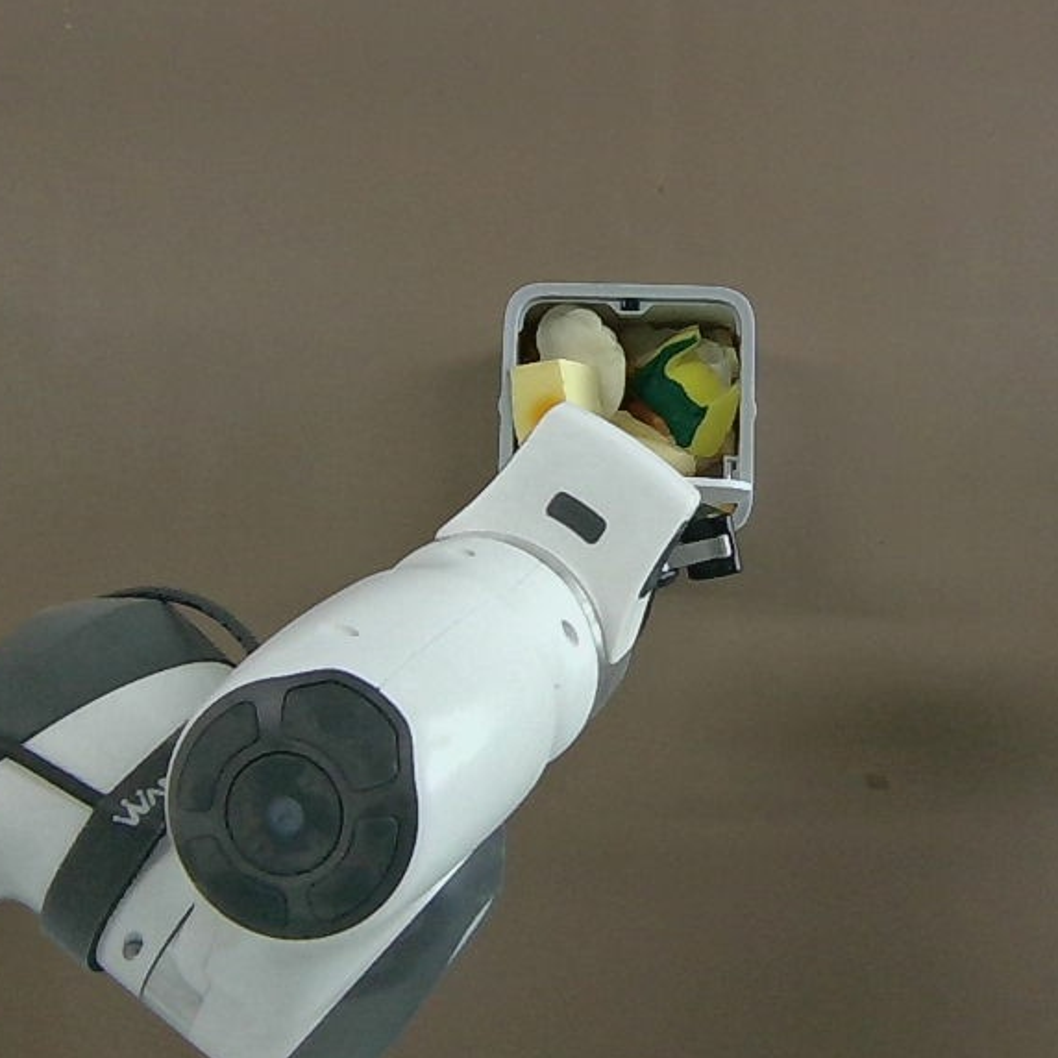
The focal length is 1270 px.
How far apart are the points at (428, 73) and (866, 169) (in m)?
0.324
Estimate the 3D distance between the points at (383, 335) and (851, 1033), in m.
0.562
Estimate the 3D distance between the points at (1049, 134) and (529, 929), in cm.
66.2
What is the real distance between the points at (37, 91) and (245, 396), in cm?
26.9
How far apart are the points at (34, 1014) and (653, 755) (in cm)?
42.9
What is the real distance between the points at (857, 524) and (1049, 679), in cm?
16.6
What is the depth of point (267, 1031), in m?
0.375
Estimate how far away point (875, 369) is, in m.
0.890
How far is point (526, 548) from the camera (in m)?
0.453
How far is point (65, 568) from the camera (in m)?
0.855
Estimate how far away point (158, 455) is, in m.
0.870
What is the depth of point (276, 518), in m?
0.866
